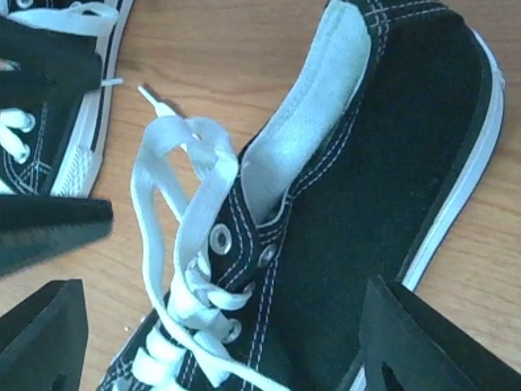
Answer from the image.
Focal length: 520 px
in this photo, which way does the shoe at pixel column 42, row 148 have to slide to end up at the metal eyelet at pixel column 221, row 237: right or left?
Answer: right
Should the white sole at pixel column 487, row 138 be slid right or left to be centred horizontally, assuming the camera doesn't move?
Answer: left
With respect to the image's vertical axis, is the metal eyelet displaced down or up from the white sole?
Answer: down
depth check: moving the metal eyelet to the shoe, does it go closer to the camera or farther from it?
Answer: farther
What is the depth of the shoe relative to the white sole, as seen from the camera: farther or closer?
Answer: farther
